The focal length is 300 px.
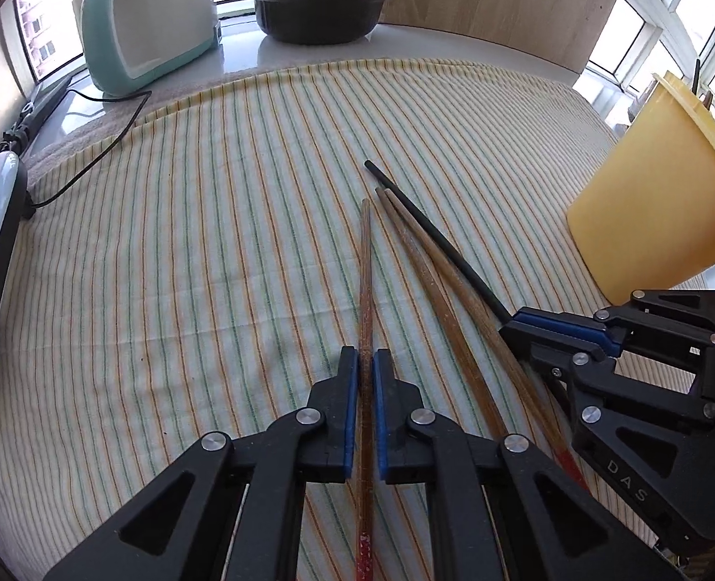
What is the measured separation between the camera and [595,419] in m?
0.07

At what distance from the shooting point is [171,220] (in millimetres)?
143

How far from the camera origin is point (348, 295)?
0.461 feet

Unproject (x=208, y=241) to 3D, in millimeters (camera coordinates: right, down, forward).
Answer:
(-76, -25, 141)

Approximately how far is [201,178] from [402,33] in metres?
0.36

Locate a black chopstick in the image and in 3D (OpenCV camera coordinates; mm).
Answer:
(447,245), at (48, -24, 156)

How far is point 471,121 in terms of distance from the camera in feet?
0.70

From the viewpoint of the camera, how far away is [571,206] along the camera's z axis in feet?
0.59

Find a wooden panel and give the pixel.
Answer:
(509,14)

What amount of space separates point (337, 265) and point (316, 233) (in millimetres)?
21

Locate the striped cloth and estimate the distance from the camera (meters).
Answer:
[213, 241], 0.142 meters

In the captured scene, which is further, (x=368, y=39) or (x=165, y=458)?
(x=368, y=39)

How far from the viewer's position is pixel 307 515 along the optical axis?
3.92 inches

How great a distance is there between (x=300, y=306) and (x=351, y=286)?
1.01 inches

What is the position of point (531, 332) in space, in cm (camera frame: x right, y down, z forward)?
(8.1, 2.0, 12.4)

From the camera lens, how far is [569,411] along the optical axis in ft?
0.41

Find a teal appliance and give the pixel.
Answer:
(149, 28)

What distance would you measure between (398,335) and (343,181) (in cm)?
9.2

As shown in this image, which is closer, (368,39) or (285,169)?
(285,169)

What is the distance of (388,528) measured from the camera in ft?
0.33
